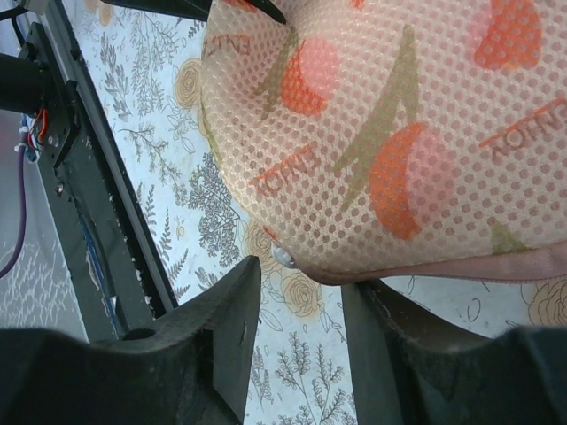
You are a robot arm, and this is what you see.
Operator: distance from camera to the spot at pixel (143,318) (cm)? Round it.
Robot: Roughly 34 cm.
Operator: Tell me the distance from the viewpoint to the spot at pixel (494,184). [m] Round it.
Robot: Roughly 0.09 m.
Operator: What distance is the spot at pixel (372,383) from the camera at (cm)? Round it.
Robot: Roughly 8 cm.
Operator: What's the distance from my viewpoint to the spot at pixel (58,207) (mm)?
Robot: Roughly 460 mm.
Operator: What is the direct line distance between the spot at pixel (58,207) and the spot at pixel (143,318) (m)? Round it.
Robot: Roughly 0.21 m.
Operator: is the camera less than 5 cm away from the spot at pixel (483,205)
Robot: No.
